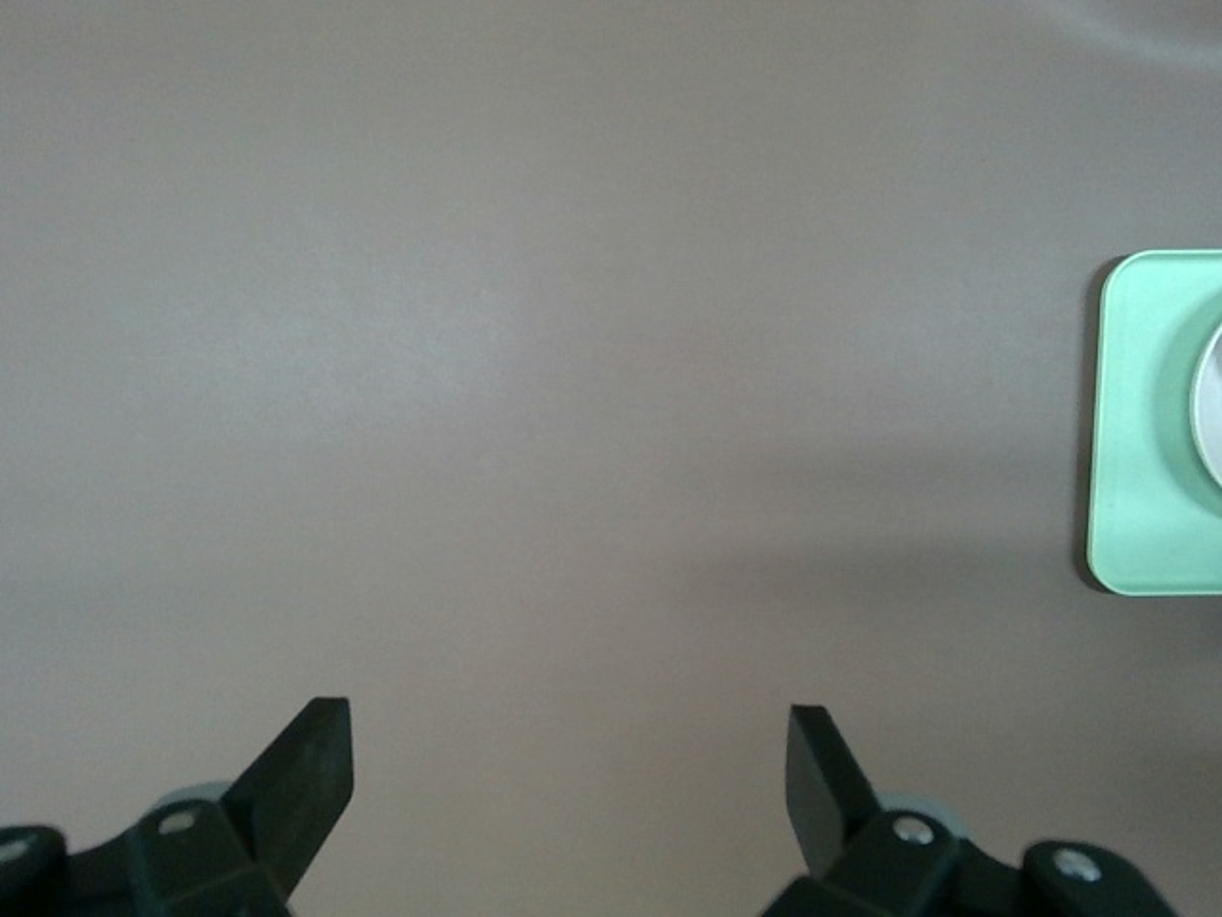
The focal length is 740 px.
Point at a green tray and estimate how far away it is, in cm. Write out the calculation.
Position in the image: (1156, 501)
Opposite edges: (1155, 251), (1155, 595)
Span in pixels = 595 - 251 = 344 px
Real span: about 26.8 cm
Depth = focal length * real span / span in pixels = 740 * 26.8 / 344 = 57.7 cm
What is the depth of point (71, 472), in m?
0.57
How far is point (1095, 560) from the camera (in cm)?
58.0
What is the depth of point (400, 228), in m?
0.56
